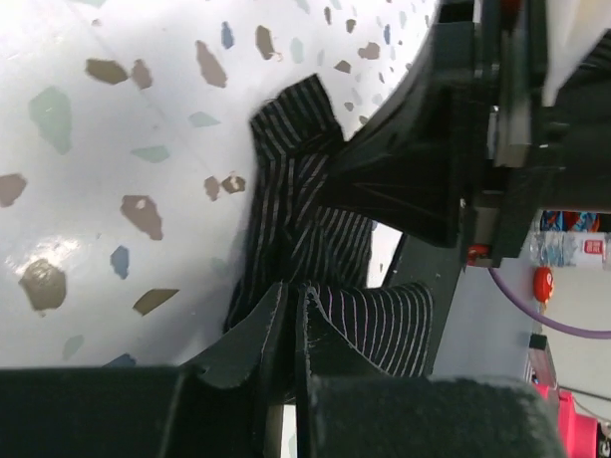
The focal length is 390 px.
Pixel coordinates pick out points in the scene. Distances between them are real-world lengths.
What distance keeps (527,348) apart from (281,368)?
0.765 m

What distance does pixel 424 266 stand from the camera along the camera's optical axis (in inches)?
13.19

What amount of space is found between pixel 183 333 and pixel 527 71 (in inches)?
5.88

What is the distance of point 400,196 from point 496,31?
7.9 cm

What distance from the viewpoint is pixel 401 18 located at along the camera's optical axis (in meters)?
0.308

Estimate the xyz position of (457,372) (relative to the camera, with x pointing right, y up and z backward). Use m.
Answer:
(0.160, -0.152, -0.403)

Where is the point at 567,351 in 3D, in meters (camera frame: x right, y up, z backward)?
(1.435, -0.674, -2.065)

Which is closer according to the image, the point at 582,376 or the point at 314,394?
the point at 314,394

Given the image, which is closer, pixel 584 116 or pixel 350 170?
pixel 584 116

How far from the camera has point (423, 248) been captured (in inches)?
13.19

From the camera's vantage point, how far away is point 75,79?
129 millimetres

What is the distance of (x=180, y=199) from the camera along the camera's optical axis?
0.522ft

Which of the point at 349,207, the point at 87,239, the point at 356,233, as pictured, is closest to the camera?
the point at 87,239

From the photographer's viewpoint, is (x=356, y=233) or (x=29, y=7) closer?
(x=29, y=7)

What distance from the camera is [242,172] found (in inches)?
7.25

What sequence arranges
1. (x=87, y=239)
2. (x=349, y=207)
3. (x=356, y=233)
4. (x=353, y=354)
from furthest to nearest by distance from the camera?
1. (x=356, y=233)
2. (x=349, y=207)
3. (x=87, y=239)
4. (x=353, y=354)

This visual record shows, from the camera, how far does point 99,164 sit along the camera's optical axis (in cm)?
13.5

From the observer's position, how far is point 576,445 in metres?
0.803

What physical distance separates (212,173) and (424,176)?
8.9 cm

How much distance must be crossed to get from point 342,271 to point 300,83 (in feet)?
0.339

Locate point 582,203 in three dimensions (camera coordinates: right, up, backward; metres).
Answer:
(0.091, 0.008, -0.123)

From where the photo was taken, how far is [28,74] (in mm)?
119

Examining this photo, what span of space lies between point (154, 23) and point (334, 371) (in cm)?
14.5
